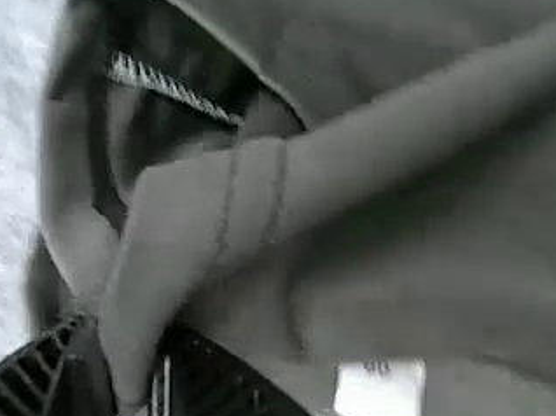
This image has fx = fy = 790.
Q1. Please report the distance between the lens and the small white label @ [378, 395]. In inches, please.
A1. 8.4 inches.

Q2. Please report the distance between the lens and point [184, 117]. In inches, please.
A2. 8.1 inches.

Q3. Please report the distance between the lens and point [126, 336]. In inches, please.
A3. 4.9 inches.

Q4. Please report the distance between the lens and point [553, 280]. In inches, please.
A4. 8.1 inches.

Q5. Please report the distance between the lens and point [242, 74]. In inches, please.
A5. 8.1 inches.

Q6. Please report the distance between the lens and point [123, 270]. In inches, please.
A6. 4.9 inches.

